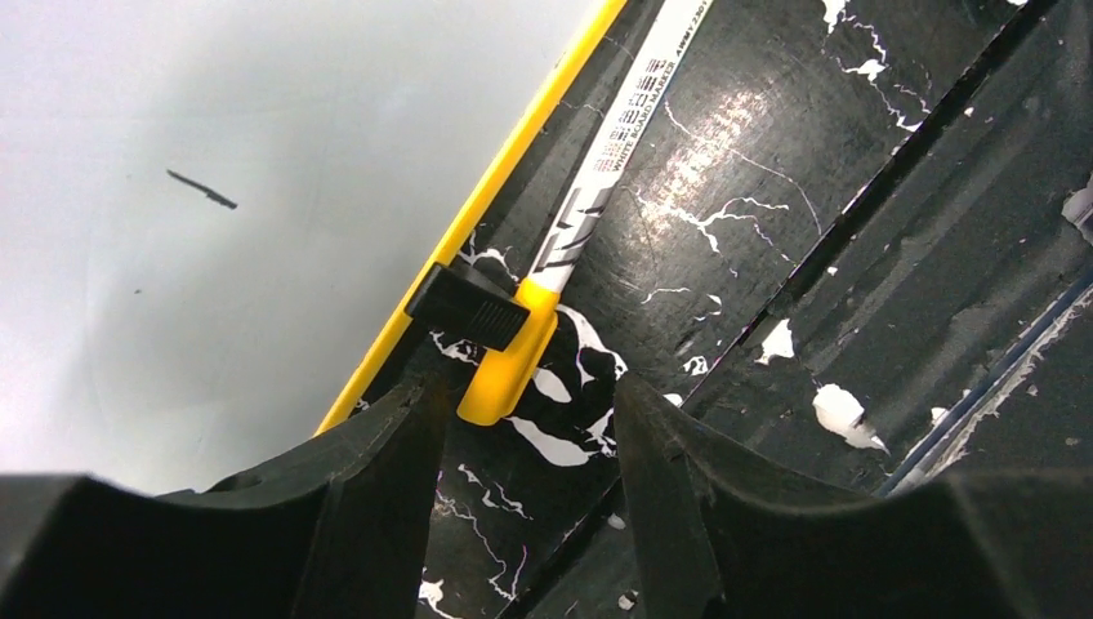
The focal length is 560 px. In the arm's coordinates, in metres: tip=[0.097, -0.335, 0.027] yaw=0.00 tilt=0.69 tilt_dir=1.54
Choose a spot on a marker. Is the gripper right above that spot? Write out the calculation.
Marker: at (511, 364)
Going straight down, the gripper lands at: (527, 379)
Offset right in the image ≈ -0.004 m
Offset up in the image ≈ 0.005 m
Image right, in the arm's axes = (cos(yaw), sin(yaw)) = (cos(0.00), sin(0.00)) = (1.000, 0.000)
Image up, in the arm's axes = (-sin(yaw), cos(yaw)) = (0.000, 1.000)
Move = offset right · image right + offset up · image up = -0.004 · (1.000, 0.000) + 0.005 · (0.000, 1.000) = (-0.004, 0.005) m
Target = tip + move = (0.097, -0.335) + (-0.004, 0.005) = (0.093, -0.330) m
Length of the move = √((-0.004)² + 0.005²) = 0.006 m
Lined up (within 0.02 m)? 0.006 < 0.02, so yes
